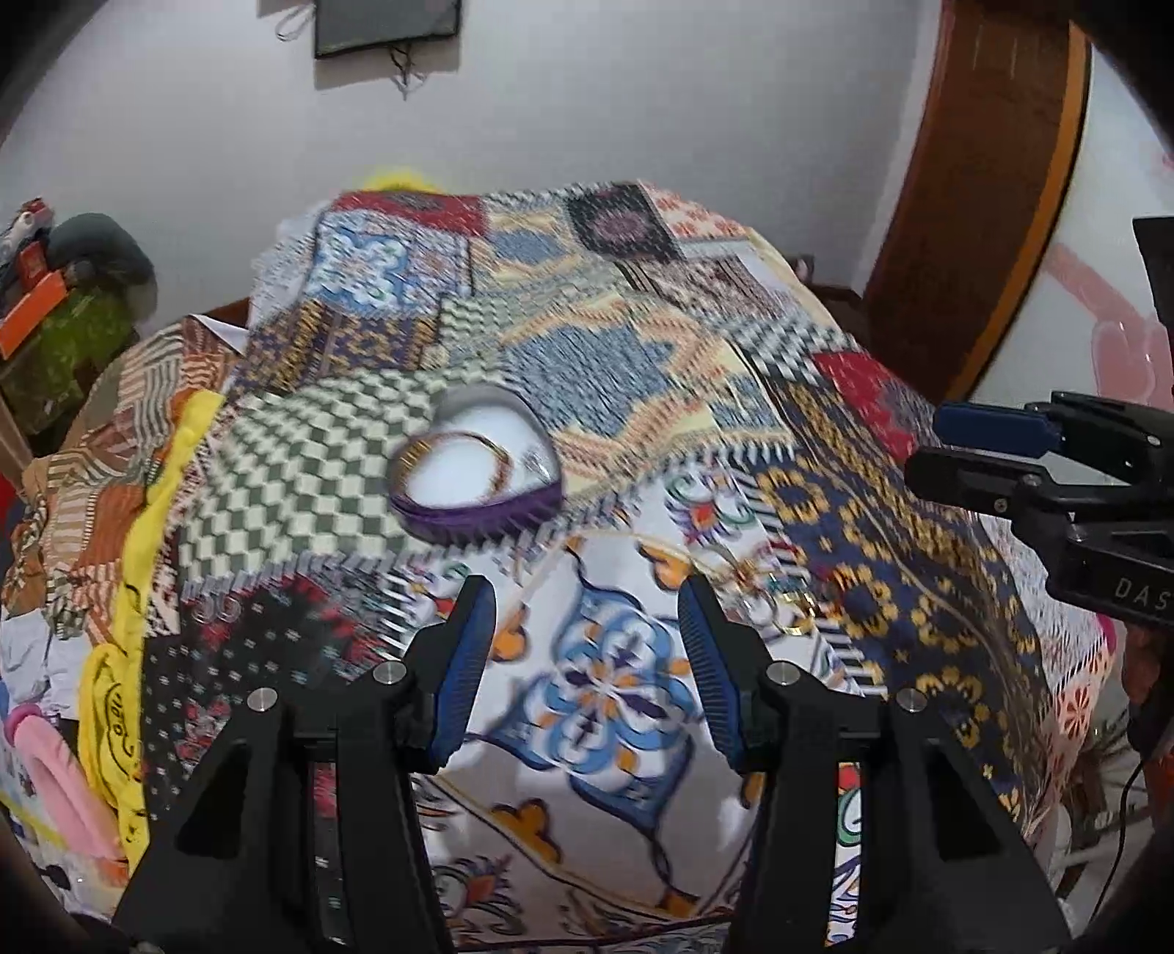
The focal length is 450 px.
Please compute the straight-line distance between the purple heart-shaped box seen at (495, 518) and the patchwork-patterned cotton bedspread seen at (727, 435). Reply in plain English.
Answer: My estimate is 14.1 centimeters.
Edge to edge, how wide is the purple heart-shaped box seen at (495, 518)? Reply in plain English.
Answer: 9.6 centimeters
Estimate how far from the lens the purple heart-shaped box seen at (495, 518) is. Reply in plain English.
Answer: It's 23.6 centimeters away.
